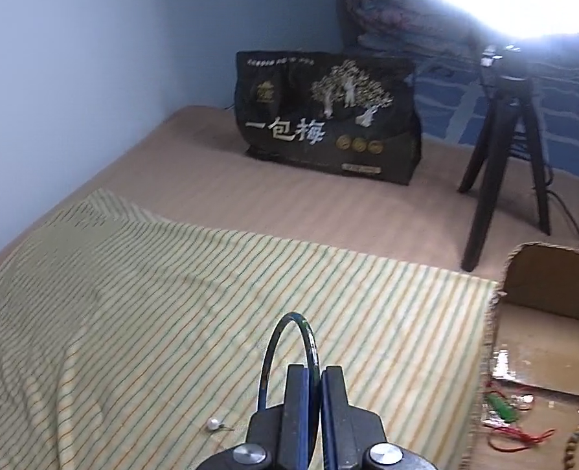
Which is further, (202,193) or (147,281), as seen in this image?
(202,193)

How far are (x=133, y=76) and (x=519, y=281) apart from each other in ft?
2.062

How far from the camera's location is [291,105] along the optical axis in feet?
1.570

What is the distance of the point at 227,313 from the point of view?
33.2 cm

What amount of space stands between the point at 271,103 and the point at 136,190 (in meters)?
0.217

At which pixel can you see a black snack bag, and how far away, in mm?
[328, 119], 463 mm

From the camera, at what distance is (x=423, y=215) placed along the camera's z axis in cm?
41.1

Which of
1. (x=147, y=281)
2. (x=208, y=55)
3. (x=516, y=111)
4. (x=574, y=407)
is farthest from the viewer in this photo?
(x=208, y=55)

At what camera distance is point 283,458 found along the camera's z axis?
0.075 m

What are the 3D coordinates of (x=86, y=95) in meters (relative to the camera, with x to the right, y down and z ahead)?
(-0.316, -0.223, 0.539)

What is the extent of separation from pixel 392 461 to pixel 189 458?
0.687 ft

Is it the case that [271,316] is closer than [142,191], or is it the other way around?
[271,316]

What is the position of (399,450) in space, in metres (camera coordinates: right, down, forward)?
(0.023, 0.046, 0.074)

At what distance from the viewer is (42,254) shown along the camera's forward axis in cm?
42.9

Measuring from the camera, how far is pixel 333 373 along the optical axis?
11.2 cm

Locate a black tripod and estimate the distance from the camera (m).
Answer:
(504, 158), 0.309 m

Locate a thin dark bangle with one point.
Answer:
(286,338)

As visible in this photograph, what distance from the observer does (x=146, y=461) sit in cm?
23.1

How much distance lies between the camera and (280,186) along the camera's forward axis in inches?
19.11
